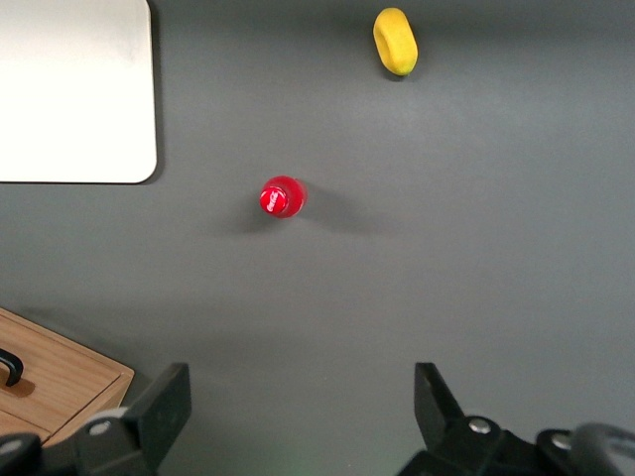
The camera sees the cabinet at <60, 381> at a depth of 20.4 in.
Taking depth into account, the spot at <60, 117> and the cabinet at <60, 381> are 14.9 in apart.
The z-distance from the camera to the spot at <329, 245> is 23.3 in.
